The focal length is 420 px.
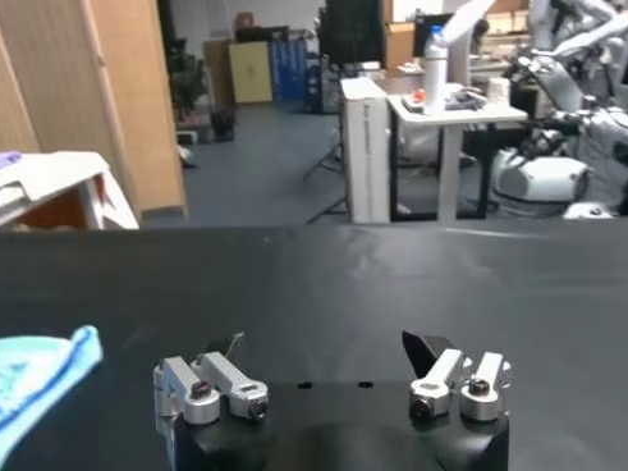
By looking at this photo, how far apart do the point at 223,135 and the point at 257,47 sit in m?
3.048

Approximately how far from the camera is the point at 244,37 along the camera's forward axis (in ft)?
24.120

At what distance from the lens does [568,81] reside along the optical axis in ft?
7.908

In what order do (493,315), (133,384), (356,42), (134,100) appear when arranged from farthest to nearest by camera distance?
(134,100) > (356,42) > (493,315) > (133,384)

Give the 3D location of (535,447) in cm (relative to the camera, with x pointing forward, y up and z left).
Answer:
(28.2, -14.3, -15.0)

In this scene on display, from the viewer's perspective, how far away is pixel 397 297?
451mm

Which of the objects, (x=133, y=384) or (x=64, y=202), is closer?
(x=133, y=384)

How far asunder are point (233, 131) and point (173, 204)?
286.3 cm

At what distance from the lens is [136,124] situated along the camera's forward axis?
7.972 ft

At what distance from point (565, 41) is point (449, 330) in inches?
101.42

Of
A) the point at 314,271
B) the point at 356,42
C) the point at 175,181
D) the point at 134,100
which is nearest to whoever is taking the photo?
the point at 314,271

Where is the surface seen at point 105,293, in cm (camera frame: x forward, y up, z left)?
(49.6, -7.0, 25.0)

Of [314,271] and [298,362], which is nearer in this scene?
[298,362]

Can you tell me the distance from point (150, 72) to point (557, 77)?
2.323 meters

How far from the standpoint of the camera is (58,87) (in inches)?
82.70

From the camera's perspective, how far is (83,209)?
1.266m

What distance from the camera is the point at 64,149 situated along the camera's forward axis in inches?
88.23

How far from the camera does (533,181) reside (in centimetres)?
252.8

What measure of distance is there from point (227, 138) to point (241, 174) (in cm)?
158.0

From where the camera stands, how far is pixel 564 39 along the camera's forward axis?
246.6 cm

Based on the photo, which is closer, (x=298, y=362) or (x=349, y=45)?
(x=298, y=362)

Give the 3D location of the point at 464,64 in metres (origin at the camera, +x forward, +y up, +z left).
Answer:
(2.185, 0.878, -0.777)

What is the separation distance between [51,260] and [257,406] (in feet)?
1.851
